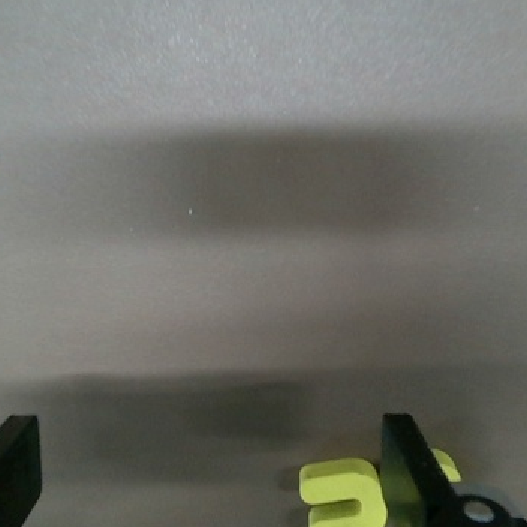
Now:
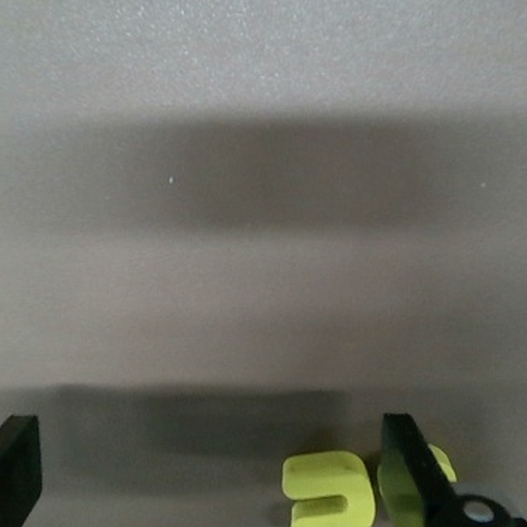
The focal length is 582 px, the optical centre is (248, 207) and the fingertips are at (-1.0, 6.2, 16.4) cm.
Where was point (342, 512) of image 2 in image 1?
[356, 515]
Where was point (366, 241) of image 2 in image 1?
[365, 242]
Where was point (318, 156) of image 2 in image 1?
[319, 166]
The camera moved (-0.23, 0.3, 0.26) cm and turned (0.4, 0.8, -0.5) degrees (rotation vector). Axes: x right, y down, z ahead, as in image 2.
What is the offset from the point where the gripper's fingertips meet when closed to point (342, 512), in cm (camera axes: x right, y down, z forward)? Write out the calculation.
Same point in image 1: (356, 515)
Lens distortion: small
Corrected for the turn = (356, 515) rotated by (-0.4, -0.8, 0.5) degrees = (345, 520)
Parallax in y = 520 - 512 = 8 px, too small to triangulate
Estimated depth ≈ 15.8 cm
Right of the camera = (x - centre x) * depth / focal length = (342 - 248) * 15.8 / 582 = 2.6 cm
Down from the camera = (y - centre y) * depth / focal length = (512 - 207) * 15.8 / 582 = 8.3 cm
Offset = (right, down, depth) - fingertips = (2.6, 8.3, 15.8) - (-1.0, 6.2, 16.4) = (3.6, 2.1, -0.6) cm
Between the fingers? no
